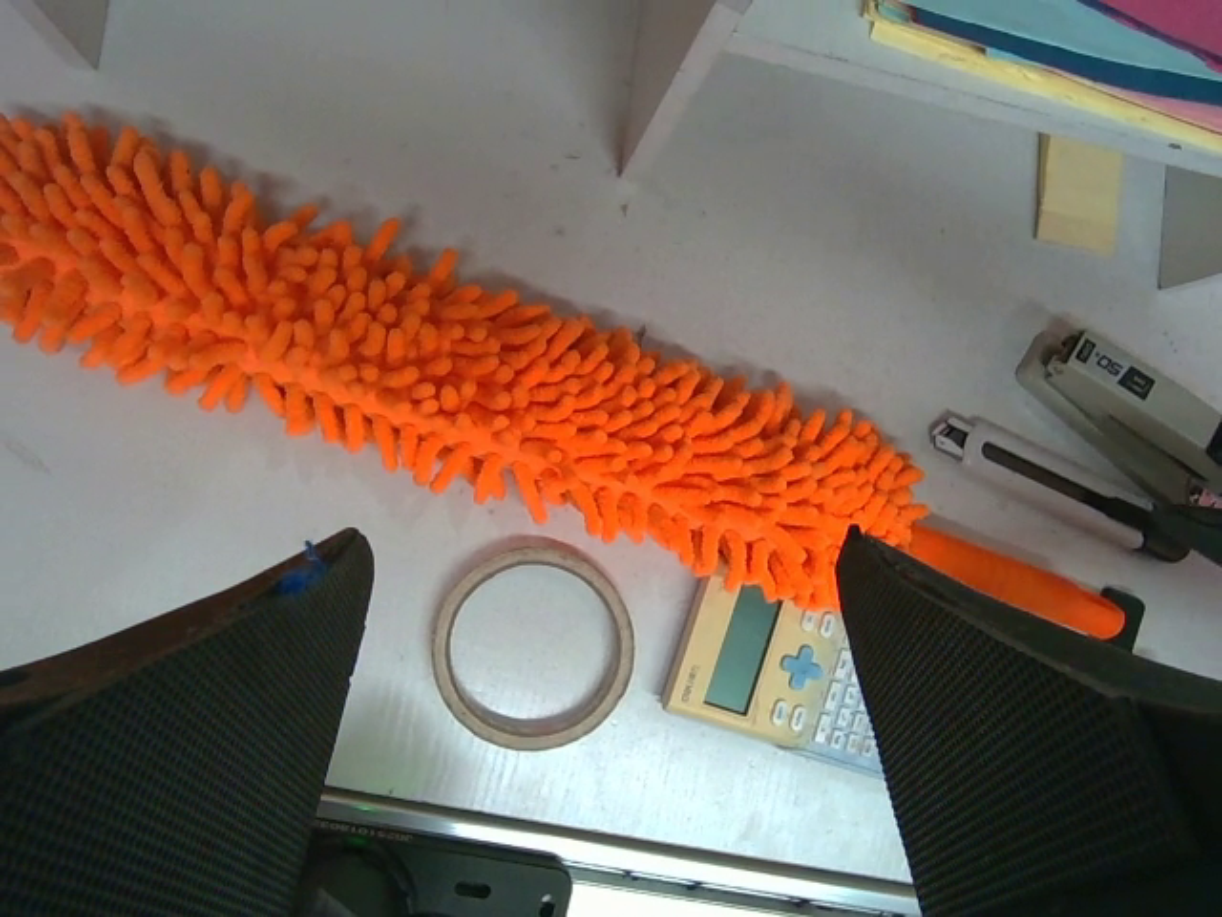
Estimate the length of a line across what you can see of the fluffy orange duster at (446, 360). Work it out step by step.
Physical size ≈ 8.2 cm
Endpoints: (408, 469), (473, 285)
Apparent size = √((473 - 408)² + (469 - 285)²) = 195 px
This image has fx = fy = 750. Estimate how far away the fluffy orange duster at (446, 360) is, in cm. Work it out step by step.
Depth = focal length × physical size / apparent size = 750 × 8.2 / 195 = 31.5 cm
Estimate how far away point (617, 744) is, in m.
0.356
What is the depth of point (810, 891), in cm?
37.2
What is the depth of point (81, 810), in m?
0.067
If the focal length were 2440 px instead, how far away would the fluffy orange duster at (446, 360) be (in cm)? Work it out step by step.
Depth = focal length × physical size / apparent size = 2440 × 8.2 / 195 = 102.6 cm
